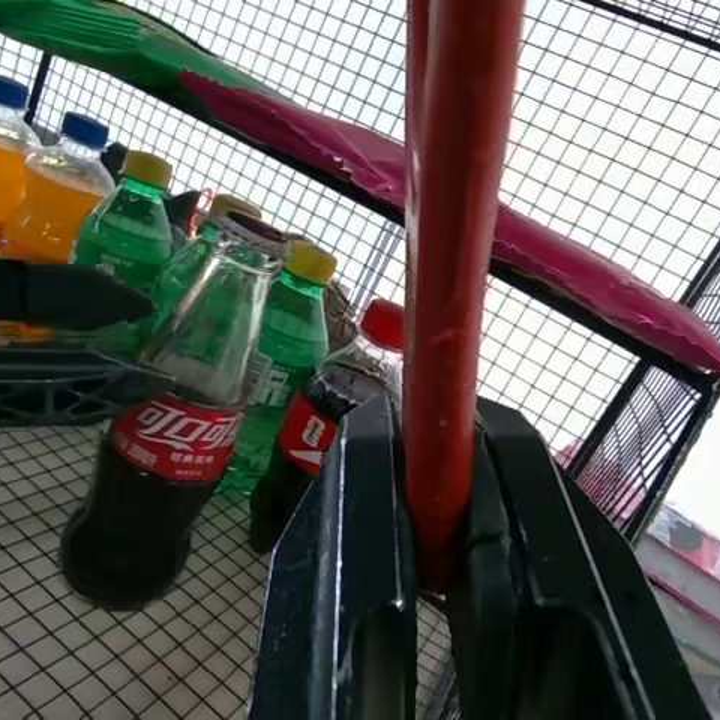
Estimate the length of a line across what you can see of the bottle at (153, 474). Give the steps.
Real span ≈ 17.1 cm
Edges: (99, 604), (252, 244)
Apparent span = √((252 − 99)² + (604 − 244)²) = 391 px
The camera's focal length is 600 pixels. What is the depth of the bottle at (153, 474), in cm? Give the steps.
Depth = focal length × real span / apparent span = 600 × 17.1 / 391 = 26.2 cm
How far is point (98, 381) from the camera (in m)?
0.208
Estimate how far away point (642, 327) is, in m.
0.125
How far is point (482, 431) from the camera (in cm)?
7.7
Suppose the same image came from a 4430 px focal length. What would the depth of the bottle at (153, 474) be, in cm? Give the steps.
Depth = focal length × real span / apparent span = 4430 × 17.1 / 391 = 193.7 cm
